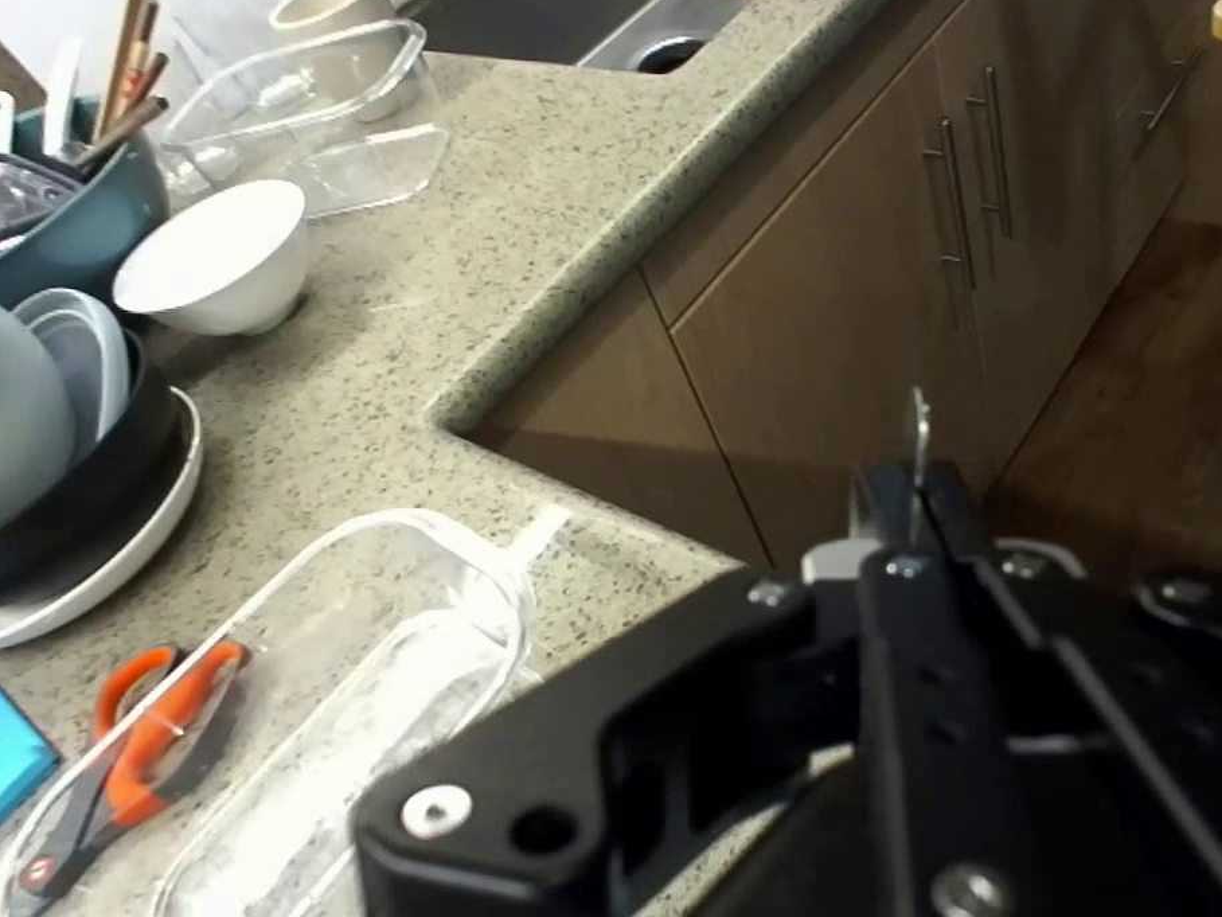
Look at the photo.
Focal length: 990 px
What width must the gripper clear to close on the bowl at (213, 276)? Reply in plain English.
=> Width-wise, the bowl at (213, 276) comes in at 4.6 inches.
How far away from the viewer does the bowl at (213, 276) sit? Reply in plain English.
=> The bowl at (213, 276) appears at a camera distance of 23.7 inches.
